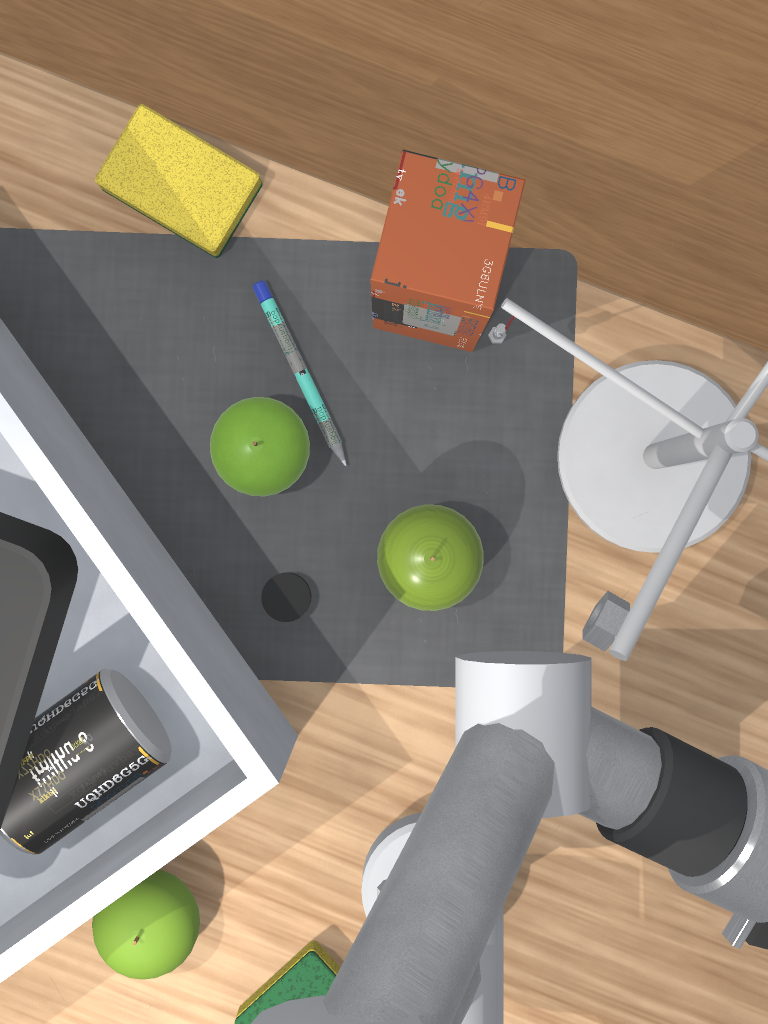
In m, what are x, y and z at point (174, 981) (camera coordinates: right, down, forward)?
(-0.142, 0.319, 0.921)

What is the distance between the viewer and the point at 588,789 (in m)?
0.69

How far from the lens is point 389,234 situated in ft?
2.43

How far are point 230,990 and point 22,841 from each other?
0.18 meters

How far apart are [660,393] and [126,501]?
36.5cm

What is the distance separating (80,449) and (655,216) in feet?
3.50

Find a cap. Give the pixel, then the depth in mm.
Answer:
[286,597], 909 mm

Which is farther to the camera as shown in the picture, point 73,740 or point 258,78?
point 258,78

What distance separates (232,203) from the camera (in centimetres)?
89.9

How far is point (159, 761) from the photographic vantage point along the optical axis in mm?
864

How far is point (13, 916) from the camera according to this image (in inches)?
36.13

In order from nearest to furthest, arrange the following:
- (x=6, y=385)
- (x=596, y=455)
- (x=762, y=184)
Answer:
(x=6, y=385)
(x=596, y=455)
(x=762, y=184)

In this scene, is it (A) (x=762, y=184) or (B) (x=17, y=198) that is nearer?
(B) (x=17, y=198)

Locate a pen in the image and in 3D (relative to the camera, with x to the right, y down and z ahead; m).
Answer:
(299, 369), at (-0.057, -0.096, 0.914)

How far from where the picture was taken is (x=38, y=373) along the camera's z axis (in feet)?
3.01

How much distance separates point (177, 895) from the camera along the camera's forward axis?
0.88m

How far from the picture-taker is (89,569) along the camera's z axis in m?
0.92

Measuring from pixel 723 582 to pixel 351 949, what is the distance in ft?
1.43

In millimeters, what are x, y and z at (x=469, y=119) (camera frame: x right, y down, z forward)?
(109, -501, 1727)
